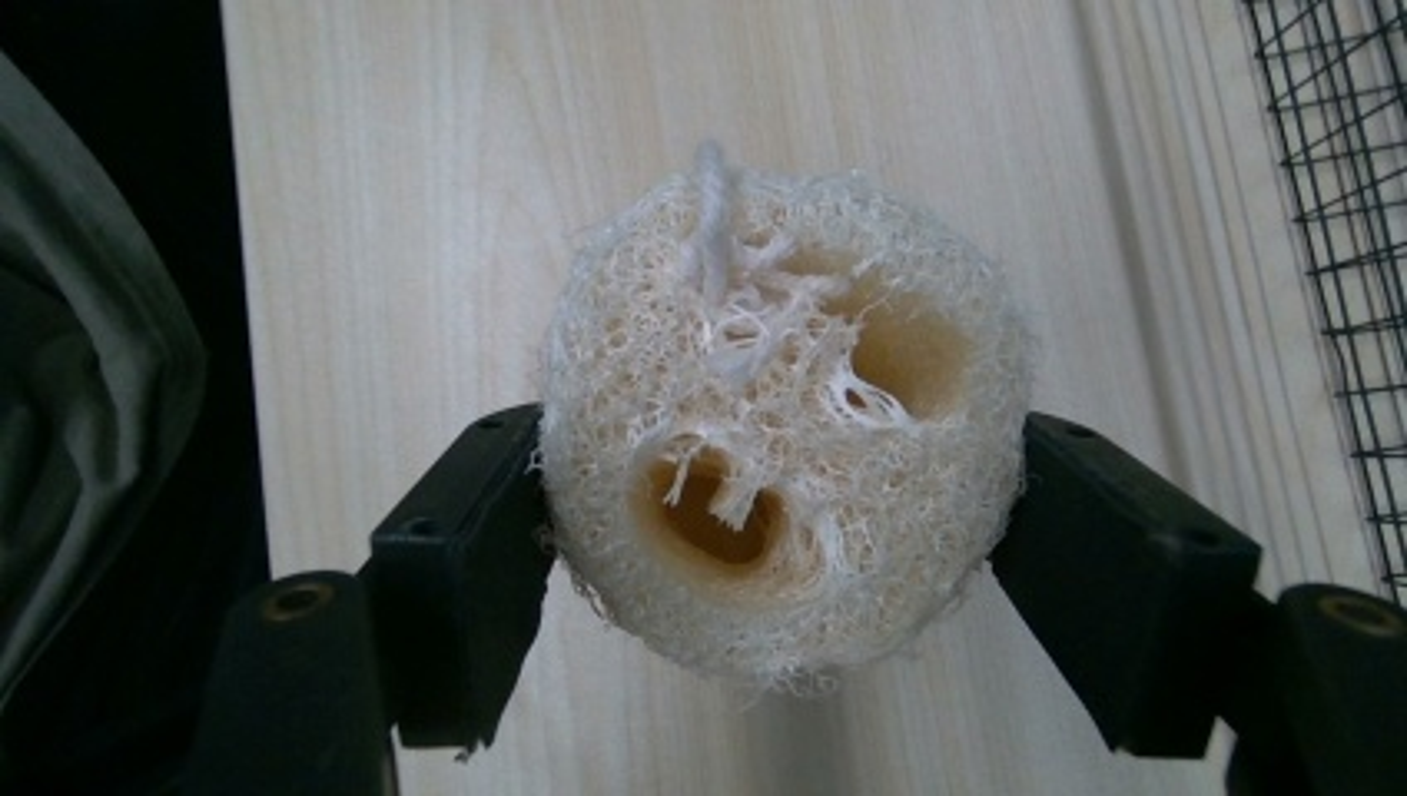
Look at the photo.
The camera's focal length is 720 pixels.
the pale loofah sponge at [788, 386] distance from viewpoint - 7 cm
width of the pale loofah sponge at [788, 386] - 5 cm
